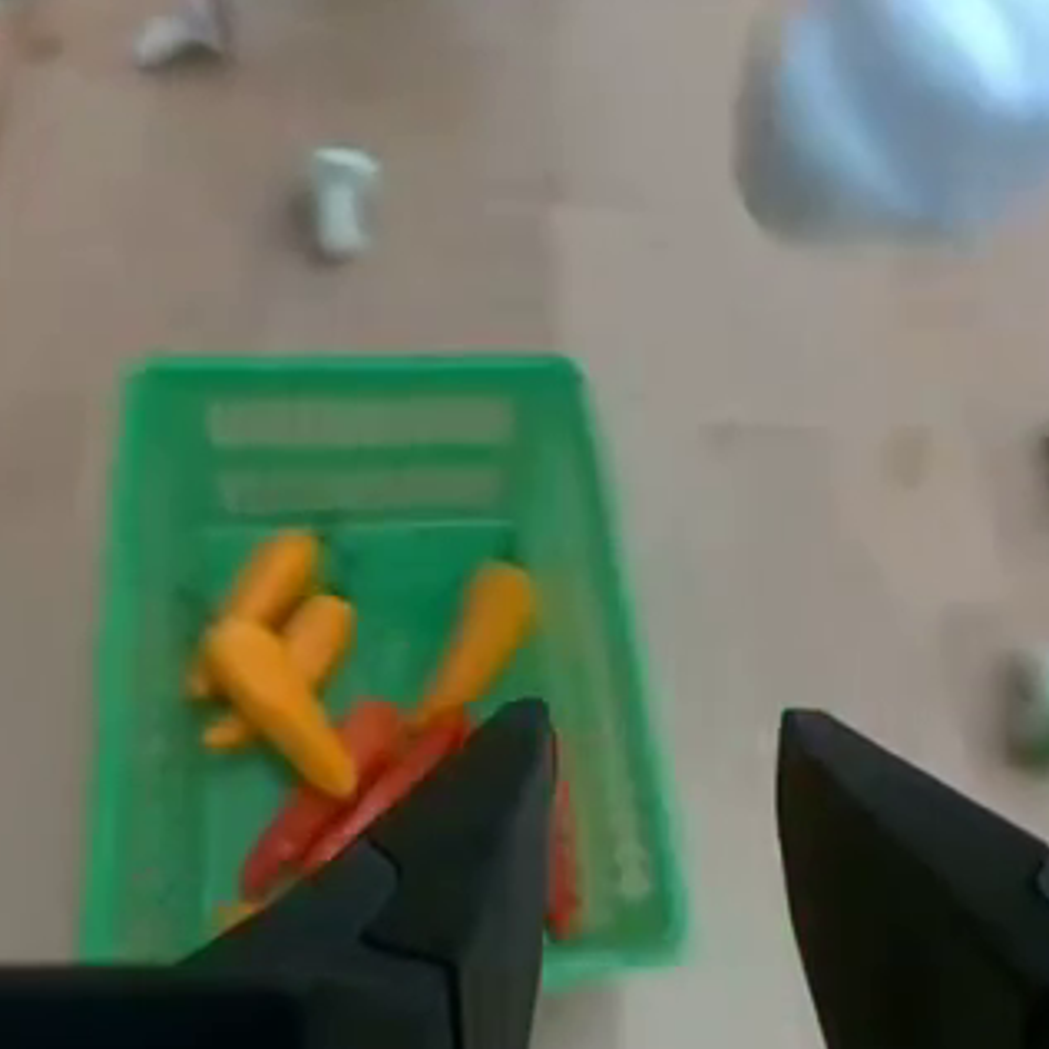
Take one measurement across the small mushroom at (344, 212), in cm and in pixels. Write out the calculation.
True size ≈ 3.4 cm
Edge pixels: (344, 150), (344, 259)
Apparent size = 259 − 150 = 109 px
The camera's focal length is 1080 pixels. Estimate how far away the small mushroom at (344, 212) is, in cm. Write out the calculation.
Depth = focal length × true size / apparent size = 1080 × 3.4 / 109 = 33.7 cm
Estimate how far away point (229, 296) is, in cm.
34.3
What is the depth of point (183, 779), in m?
0.250
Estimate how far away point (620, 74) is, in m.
0.436
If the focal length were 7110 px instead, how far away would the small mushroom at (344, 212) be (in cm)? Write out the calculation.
Depth = focal length × true size / apparent size = 7110 × 3.4 / 109 = 221.8 cm
